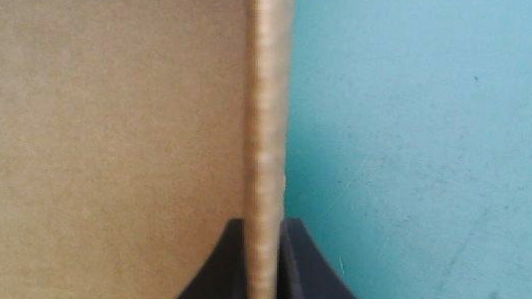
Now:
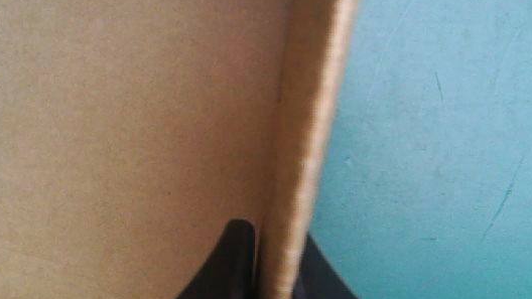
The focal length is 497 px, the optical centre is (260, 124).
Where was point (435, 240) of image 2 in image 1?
out of view
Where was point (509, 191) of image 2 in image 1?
out of view
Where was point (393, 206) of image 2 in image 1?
out of view
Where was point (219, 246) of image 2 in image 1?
on the gripper
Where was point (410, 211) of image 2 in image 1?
out of view
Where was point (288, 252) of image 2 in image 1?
on the gripper
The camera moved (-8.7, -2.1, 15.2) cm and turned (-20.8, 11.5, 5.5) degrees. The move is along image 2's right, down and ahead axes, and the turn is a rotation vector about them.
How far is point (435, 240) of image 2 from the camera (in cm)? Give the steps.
Same point in image 1: out of view, so can't triangulate
Depth by eye ≈ 20.7 cm
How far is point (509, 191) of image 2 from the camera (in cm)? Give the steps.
Same point in image 1: out of view, so can't triangulate
Depth by eye ≈ 20.5 cm
